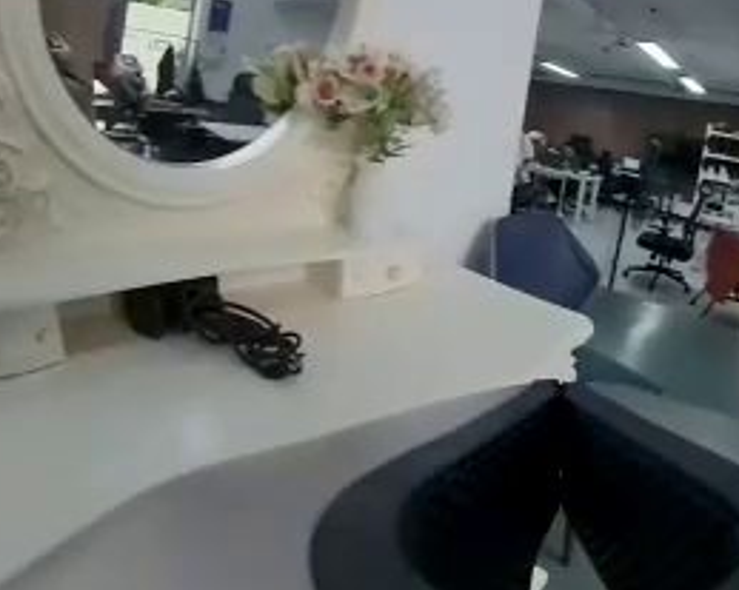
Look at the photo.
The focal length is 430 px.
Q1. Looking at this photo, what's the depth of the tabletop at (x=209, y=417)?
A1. It's roughly 0.461 m from the lens.

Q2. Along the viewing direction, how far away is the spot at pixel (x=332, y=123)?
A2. About 0.624 m from the camera.

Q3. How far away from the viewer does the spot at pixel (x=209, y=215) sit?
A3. About 0.648 m.

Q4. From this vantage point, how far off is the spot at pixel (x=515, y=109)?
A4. About 1.059 m.

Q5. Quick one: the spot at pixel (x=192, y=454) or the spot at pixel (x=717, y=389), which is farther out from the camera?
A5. The spot at pixel (x=717, y=389), I'd say.

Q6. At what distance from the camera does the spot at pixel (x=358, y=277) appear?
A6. Looks like 0.713 m.

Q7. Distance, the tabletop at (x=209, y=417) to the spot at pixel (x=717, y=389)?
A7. About 2.071 m apart.

